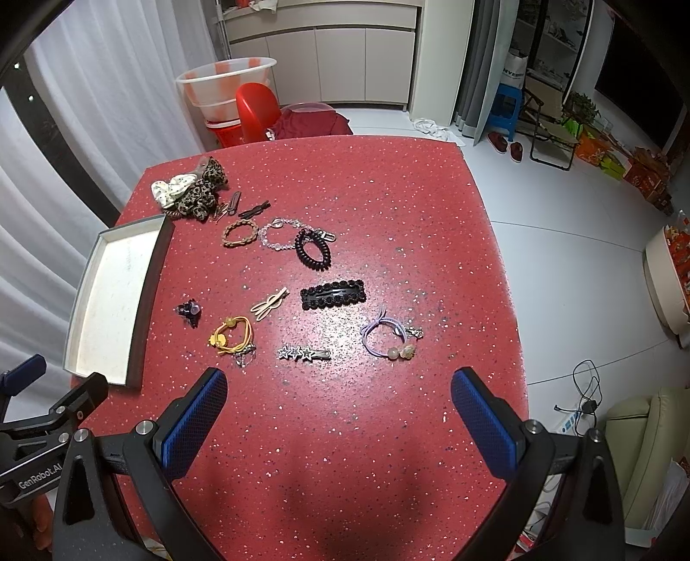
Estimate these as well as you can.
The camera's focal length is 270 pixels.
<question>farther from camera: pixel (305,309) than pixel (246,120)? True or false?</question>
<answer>False</answer>
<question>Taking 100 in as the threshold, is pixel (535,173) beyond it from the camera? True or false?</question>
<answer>False</answer>
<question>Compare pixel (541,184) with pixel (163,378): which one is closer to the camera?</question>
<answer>Pixel (163,378)</answer>
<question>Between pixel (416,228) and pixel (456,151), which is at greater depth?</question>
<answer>Pixel (456,151)</answer>
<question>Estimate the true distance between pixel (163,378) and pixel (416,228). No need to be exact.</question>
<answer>17 in</answer>
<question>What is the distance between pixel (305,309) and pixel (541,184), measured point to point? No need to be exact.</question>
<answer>68 in</answer>
